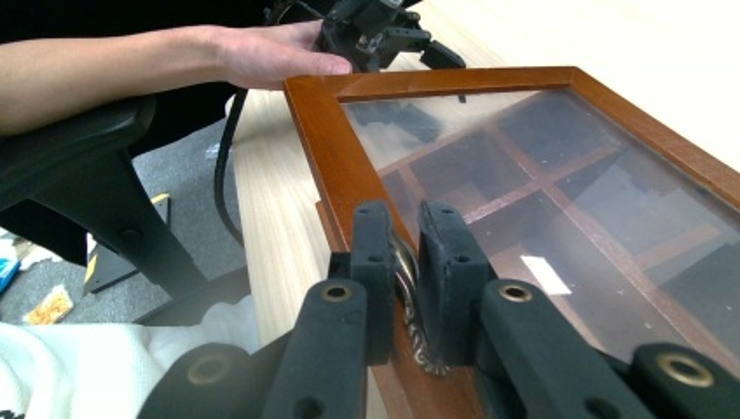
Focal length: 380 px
Q: how much further is point <512, 220> than the small brass handle @ <409, 295> from the cam
Use inches. Round it.
A: 3
Q: Need depth of point <534, 297> from the camera. Use inches. Round it.
A: 3
Q: What's the z-distance of point <341, 222> from the camera, in inches? Round it.
A: 6
Q: Work out which of point <182, 156> and point <54, 330> is closer to the camera.
A: point <54, 330>
Q: Find the distance between point <260, 142> and the camera. Use inches. Round it.
A: 17
